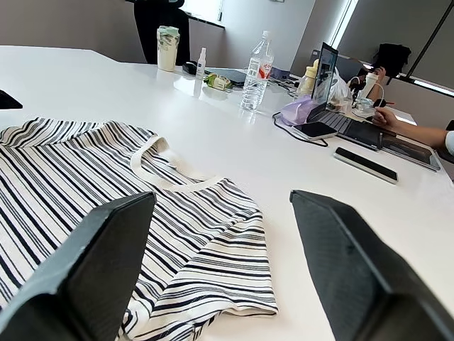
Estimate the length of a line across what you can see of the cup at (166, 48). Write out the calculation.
Real span ≈ 7.8 cm
Opposite edges: (157, 48), (176, 48)
Span in the image = 176 - 157 = 19 px
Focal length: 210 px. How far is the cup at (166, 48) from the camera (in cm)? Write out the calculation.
Depth = focal length · real span / span in the image = 210 · 7.8 / 19 = 86.2 cm
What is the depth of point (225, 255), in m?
0.24
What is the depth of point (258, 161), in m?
0.47
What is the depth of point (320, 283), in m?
0.08
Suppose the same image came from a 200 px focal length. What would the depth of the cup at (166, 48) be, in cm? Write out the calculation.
Depth = focal length · real span / span in the image = 200 · 7.8 / 19 = 82.1 cm
